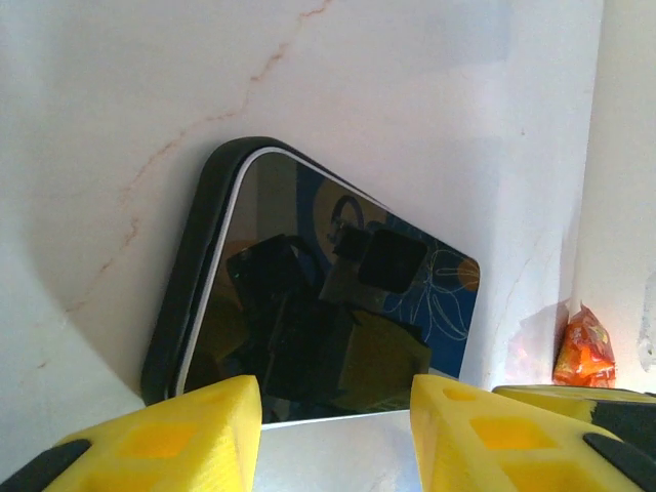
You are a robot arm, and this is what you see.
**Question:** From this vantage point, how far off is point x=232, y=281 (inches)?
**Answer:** 3.7 in

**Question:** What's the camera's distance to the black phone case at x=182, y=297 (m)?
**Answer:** 0.090 m

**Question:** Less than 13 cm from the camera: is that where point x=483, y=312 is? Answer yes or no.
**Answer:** no

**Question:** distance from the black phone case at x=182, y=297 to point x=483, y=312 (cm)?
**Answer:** 22.9 cm

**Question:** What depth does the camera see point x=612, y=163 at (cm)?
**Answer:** 51.6 cm

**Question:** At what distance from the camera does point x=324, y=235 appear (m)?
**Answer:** 0.117 m

